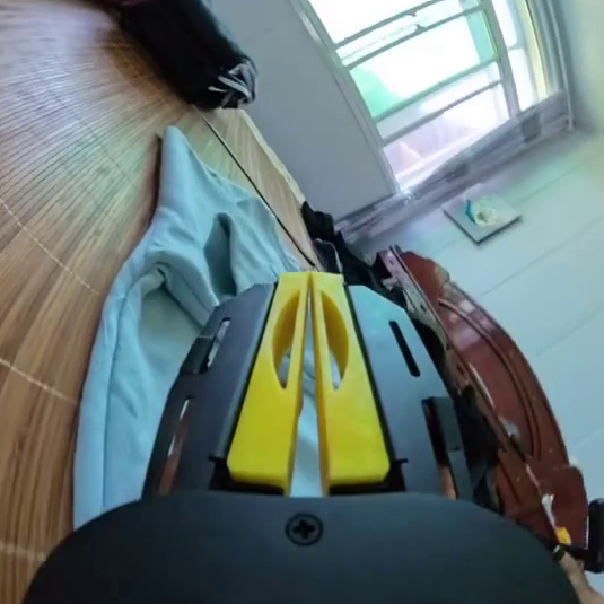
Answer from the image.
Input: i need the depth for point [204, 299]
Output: 23.3 centimetres
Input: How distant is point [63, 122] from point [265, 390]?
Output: 26.1 centimetres
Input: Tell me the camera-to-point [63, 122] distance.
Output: 18.1 centimetres
